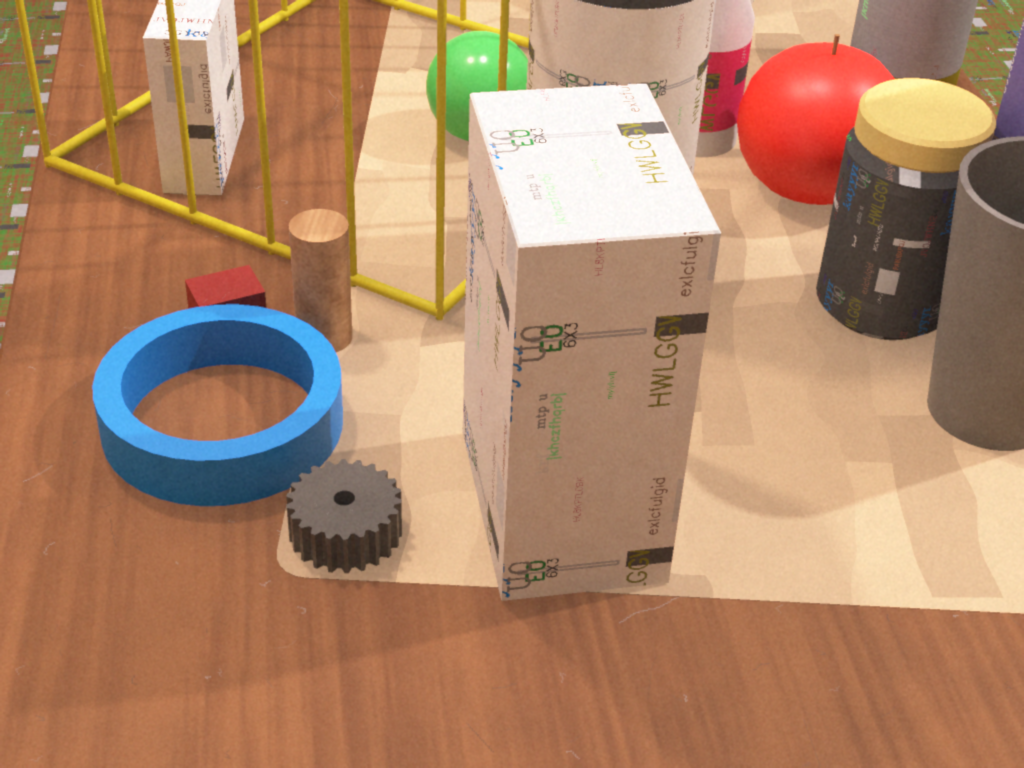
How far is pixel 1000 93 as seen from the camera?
238.4 centimetres

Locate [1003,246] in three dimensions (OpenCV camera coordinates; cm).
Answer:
(18.1, -5.1, 56.3)

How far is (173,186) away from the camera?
29.51 inches

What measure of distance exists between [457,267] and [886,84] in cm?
20.9

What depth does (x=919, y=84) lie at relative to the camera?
2.139 feet

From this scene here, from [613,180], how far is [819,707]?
194 millimetres

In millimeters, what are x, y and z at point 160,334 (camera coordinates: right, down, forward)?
(-145, -20, 628)

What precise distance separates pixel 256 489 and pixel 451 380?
0.105m

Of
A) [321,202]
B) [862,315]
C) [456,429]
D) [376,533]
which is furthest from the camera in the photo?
[321,202]

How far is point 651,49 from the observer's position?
1.984 feet

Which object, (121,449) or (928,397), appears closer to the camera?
(121,449)

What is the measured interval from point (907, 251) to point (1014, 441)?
91 mm

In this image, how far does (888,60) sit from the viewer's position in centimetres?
83.9

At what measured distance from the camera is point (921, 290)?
65.9 centimetres

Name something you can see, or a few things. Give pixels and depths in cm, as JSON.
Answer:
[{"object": "jar", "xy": [898, 206], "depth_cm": 63.3}]

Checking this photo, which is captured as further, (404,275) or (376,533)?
(404,275)

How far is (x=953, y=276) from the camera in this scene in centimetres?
59.6

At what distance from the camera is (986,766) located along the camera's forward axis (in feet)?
1.659
